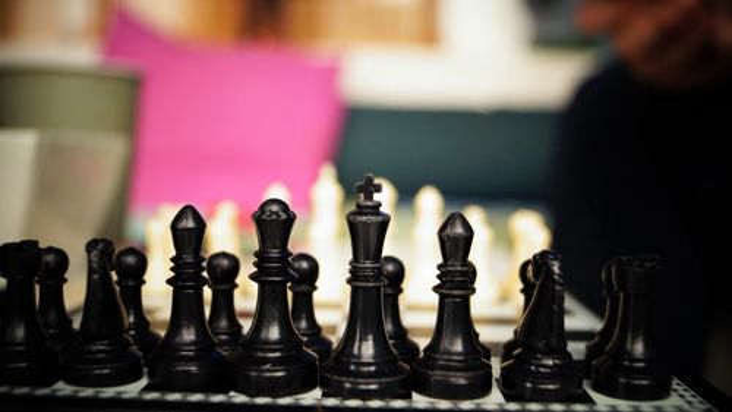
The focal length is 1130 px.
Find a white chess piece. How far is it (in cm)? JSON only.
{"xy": [328, 236], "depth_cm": 56.2}
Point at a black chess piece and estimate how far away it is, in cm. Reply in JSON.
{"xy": [365, 313], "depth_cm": 40.1}
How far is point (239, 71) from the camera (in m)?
0.811
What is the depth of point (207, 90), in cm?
80.0
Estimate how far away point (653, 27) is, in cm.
59.6
